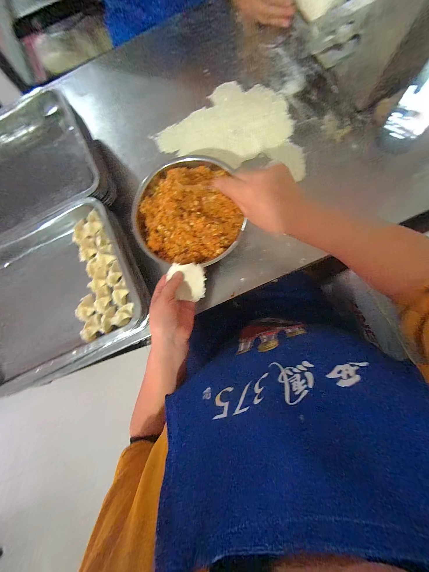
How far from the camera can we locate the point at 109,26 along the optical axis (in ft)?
2.224

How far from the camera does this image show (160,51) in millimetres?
561

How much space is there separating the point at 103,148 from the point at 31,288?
1.324 feet

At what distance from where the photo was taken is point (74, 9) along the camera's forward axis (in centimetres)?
91.7

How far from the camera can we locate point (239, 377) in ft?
0.847

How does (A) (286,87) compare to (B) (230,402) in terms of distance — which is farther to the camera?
(A) (286,87)

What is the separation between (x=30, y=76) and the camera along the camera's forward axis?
1132 millimetres

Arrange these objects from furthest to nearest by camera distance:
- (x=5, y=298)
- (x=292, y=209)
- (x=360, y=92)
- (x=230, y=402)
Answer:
(x=5, y=298)
(x=360, y=92)
(x=292, y=209)
(x=230, y=402)

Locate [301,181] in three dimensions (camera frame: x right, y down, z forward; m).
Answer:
(0.204, -0.245, 0.484)

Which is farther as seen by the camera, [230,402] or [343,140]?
[343,140]

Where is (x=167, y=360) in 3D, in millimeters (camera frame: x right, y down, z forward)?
(-75, 119, 330)

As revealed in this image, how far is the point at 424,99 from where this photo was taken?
37.7 cm

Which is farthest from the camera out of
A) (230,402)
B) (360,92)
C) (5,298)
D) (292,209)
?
(5,298)

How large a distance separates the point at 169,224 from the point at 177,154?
242mm

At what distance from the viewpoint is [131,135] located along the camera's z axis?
56.4 cm

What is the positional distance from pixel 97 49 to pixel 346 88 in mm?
1283

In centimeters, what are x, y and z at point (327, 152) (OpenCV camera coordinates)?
(26.6, -31.6, 48.5)

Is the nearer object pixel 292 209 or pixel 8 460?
pixel 292 209

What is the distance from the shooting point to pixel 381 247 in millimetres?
339

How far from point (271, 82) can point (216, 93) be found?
0.141 metres

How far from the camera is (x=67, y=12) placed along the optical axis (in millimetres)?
914

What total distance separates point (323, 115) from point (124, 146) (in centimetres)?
50.8

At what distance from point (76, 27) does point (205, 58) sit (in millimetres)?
932
